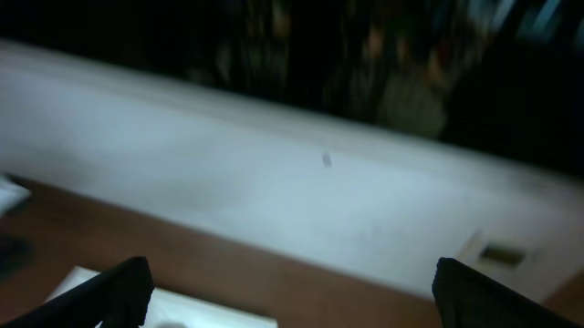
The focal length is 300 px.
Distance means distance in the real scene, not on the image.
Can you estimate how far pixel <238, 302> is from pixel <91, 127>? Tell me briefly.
About 52.3 cm.

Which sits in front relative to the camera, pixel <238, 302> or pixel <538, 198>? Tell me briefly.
The nearer one is pixel <538, 198>.

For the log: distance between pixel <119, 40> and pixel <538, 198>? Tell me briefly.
Roughly 84.5 cm in a straight line.

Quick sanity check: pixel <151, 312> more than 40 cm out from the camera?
Yep

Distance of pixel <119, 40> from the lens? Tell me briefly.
Around 57.4 cm.

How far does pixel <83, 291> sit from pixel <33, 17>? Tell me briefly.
Estimated: 76.6 cm.

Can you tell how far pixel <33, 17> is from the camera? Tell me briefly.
58.7 cm from the camera.

